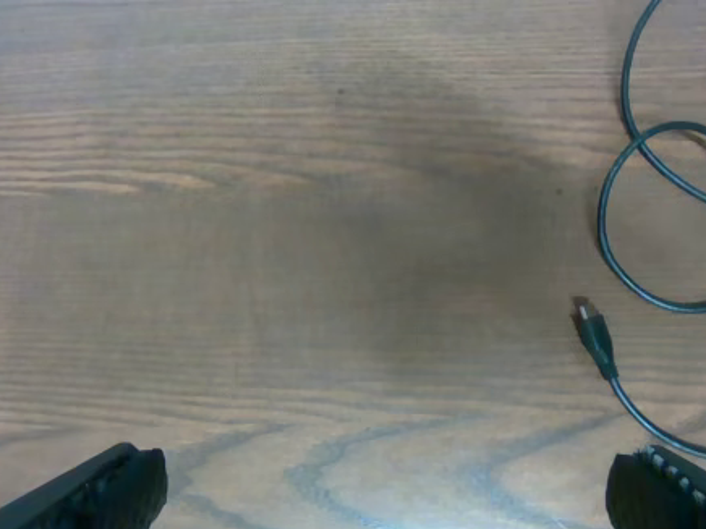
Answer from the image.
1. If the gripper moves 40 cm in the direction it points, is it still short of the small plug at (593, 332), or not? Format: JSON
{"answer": false}
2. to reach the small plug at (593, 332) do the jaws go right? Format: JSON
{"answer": true}
